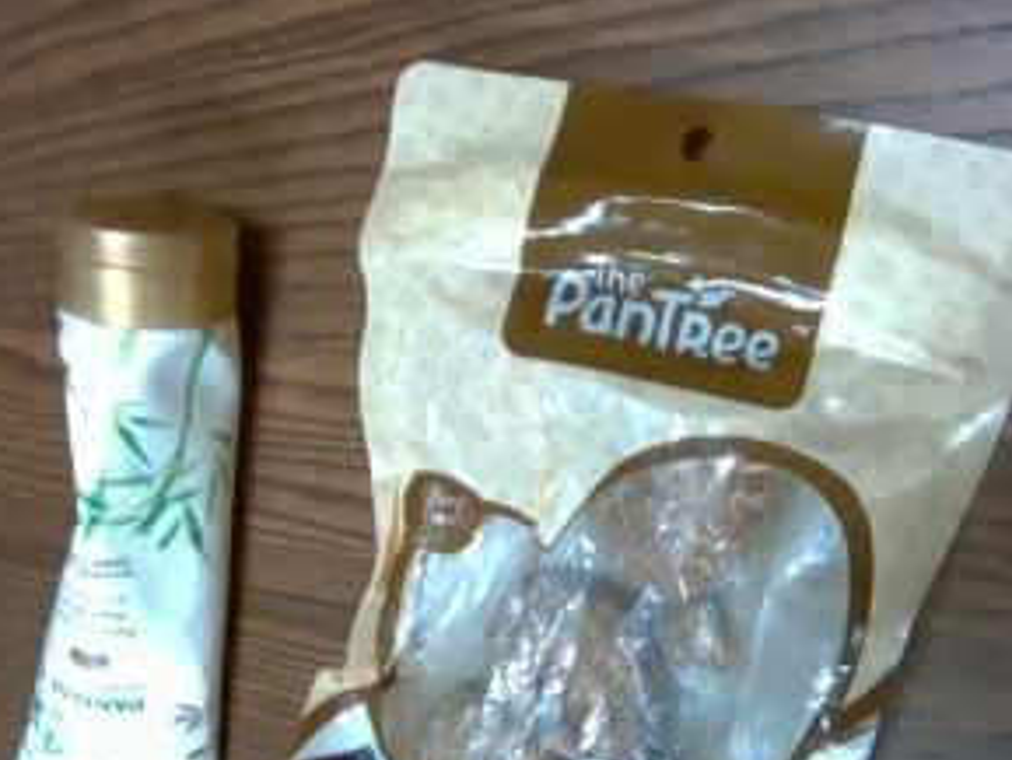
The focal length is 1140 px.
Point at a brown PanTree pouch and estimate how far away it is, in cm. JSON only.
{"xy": [705, 288], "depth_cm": 25.5}
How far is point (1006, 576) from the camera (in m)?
0.26
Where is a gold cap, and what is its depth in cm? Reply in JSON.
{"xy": [145, 246], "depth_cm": 29.3}
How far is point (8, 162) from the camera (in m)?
0.36
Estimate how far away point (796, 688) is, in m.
0.27
